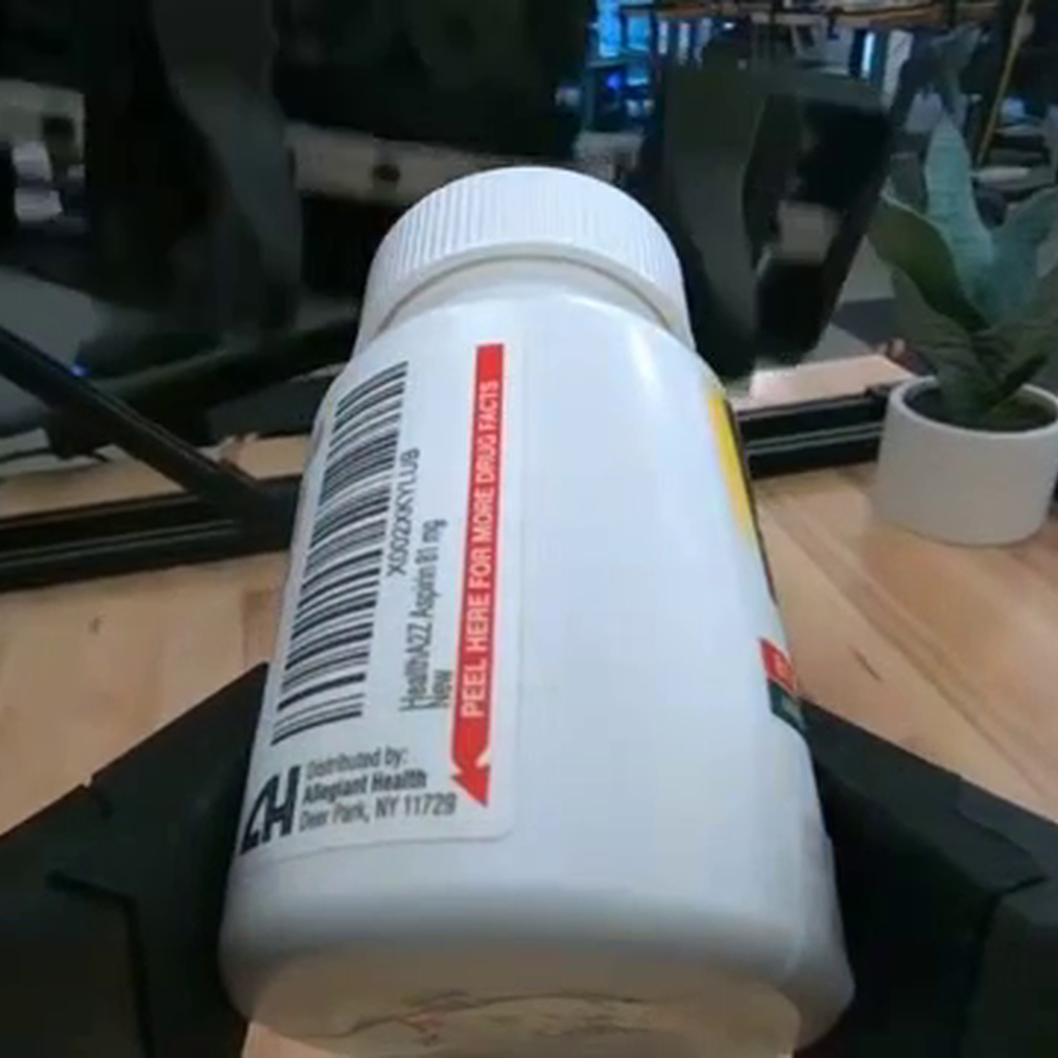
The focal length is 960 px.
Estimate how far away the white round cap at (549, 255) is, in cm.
11.6
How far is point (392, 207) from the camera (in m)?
0.191
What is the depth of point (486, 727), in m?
0.068
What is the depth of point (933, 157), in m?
0.562
